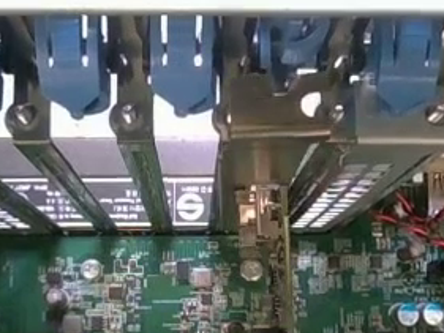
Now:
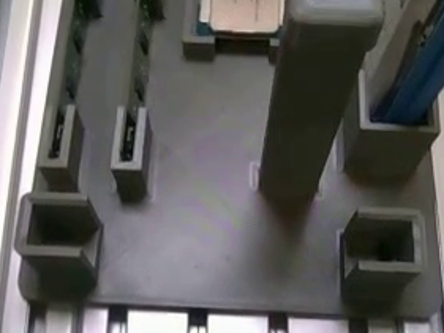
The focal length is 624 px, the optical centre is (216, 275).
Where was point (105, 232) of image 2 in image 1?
out of view
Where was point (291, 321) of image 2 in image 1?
hidden
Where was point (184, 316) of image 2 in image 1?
hidden
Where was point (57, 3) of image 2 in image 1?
out of view
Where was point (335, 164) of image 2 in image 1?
out of view
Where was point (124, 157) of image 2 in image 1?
out of view
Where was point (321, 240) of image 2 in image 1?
out of view
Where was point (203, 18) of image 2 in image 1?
out of view
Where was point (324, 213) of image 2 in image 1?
out of view
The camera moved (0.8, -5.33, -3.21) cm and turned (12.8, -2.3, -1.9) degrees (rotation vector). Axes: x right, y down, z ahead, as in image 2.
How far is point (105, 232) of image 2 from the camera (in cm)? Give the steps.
Same point in image 1: out of view, so can't triangulate
Depth by eye ~ 31.2 cm
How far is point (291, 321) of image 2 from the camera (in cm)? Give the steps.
Same point in image 1: hidden, so can't triangulate
Depth by eye ~ 30.3 cm
